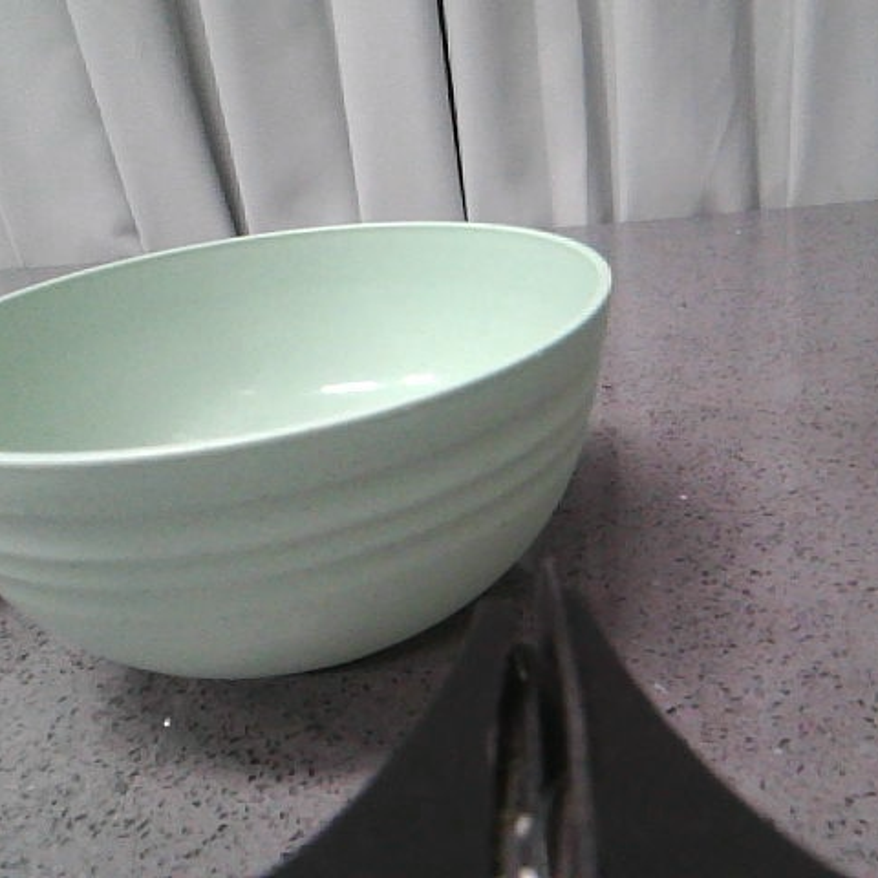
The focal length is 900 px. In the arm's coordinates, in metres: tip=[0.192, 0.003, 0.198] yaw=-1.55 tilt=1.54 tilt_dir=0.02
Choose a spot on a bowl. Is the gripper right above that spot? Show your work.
Bowl: at (266, 478)
Spot straight below the gripper: below the picture
Offset right in the picture: about -0.052 m
Offset up in the picture: about 0.060 m
Picture right, in the arm's axes = (cos(yaw), sin(yaw)) = (cos(-1.55), sin(-1.55)) = (0.021, -1.000)
Picture up, in the arm's axes = (-sin(yaw), cos(yaw)) = (1.000, 0.021)
Move = offset right * picture right + offset up * picture up = -0.052 * (0.021, -1.000) + 0.060 * (1.000, 0.021) = (0.059, 0.053) m
Goal = tip + move = (0.192, 0.003) + (0.059, 0.053) = (0.251, 0.056) m
Length of the move = sqrt(0.059^2 + 0.053^2) = 0.079 m
Lined up (within 0.02 m)? 0.079 >= 0.02, so no
